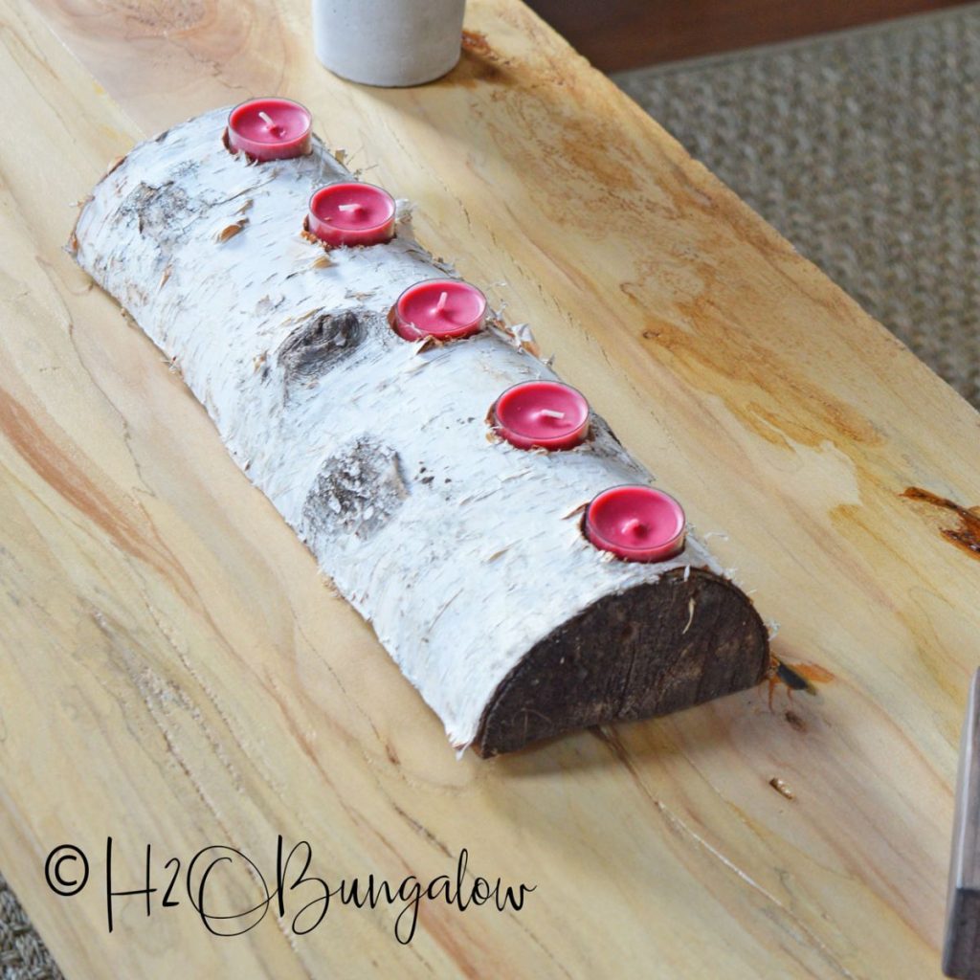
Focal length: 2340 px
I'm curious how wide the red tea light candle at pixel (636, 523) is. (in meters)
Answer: Around 0.039 m, I'd say.
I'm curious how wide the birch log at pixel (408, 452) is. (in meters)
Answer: Around 0.121 m, I'd say.
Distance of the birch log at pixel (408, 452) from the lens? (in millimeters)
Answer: 954 mm or so.
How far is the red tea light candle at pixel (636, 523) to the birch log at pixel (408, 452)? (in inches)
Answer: Best guess: 4.2 in.
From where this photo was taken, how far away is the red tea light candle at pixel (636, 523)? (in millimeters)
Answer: I'd say 905 mm.
